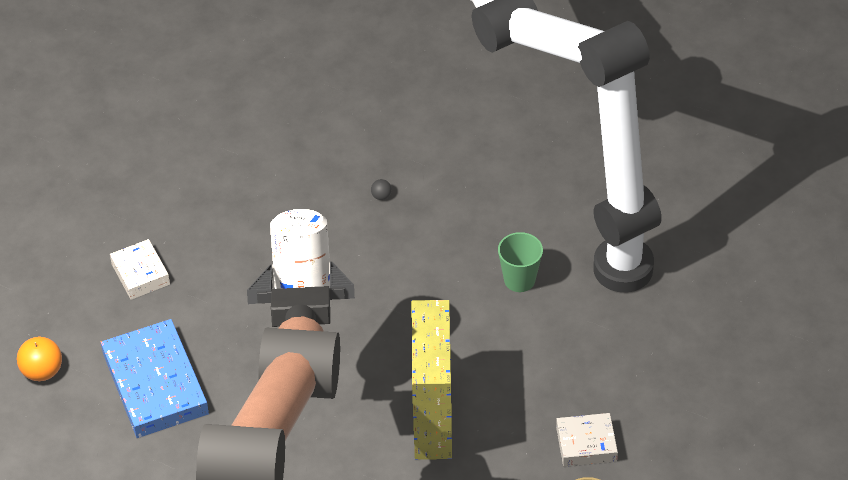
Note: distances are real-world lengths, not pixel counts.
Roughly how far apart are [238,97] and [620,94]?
85.8cm

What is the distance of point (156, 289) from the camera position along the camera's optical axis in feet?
12.501

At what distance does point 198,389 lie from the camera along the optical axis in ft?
11.930

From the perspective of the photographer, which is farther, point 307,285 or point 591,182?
point 591,182

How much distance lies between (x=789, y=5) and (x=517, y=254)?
0.808 meters

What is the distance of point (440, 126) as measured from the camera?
4.038 metres

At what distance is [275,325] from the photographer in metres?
3.293

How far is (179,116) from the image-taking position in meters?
4.065

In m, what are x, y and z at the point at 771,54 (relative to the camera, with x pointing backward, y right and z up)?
(-4.137, 0.631, 0.337)

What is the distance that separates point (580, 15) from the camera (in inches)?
165.75

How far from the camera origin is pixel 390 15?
4219 millimetres

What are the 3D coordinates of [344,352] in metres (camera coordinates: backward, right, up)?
(-3.721, -0.130, -0.184)

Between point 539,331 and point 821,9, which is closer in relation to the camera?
point 539,331

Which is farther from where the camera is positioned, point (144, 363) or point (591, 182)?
point (591, 182)

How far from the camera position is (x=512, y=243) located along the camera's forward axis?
378.3 centimetres

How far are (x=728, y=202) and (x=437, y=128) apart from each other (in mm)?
531

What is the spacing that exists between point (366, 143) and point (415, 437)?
2.236 feet
